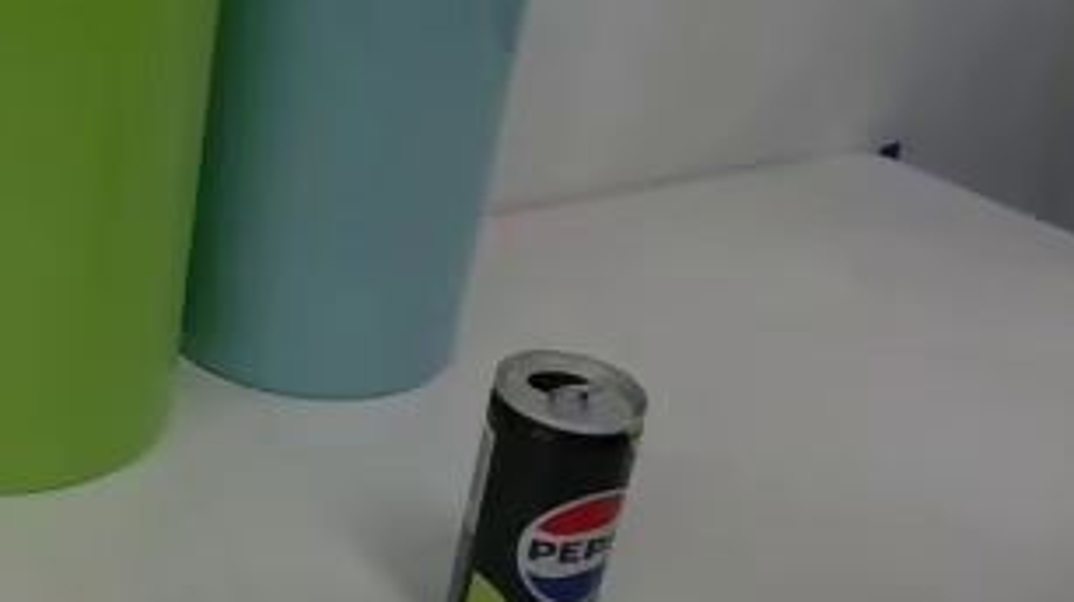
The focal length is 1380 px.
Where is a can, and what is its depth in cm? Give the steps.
Pixel: (547, 512)
Endpoints: (469, 495), (615, 527)
Size in the image = √((615 - 469)² + (527 - 495)²) = 149 px
Actual size ≈ 4.8 cm
Depth = focal length × actual size / size in the image = 1380 × 4.8 / 149 = 44.5 cm
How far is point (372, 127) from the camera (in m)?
0.55
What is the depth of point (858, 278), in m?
0.82
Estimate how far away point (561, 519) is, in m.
0.43
